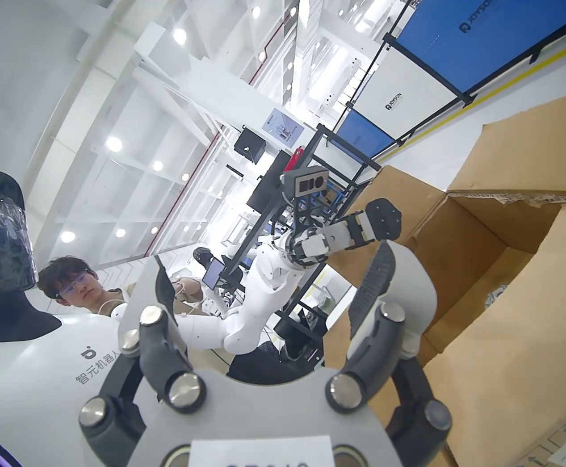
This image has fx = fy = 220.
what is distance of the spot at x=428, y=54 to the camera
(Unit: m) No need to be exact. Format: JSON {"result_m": 2.10}
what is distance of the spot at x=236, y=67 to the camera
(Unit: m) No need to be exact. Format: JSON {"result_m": 4.70}
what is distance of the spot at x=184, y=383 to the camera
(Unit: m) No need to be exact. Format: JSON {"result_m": 0.06}
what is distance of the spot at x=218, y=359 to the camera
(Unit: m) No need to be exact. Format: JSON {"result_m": 0.93}
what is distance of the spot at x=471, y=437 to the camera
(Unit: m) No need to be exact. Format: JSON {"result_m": 0.15}
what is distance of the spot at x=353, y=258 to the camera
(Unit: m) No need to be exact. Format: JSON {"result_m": 0.46}
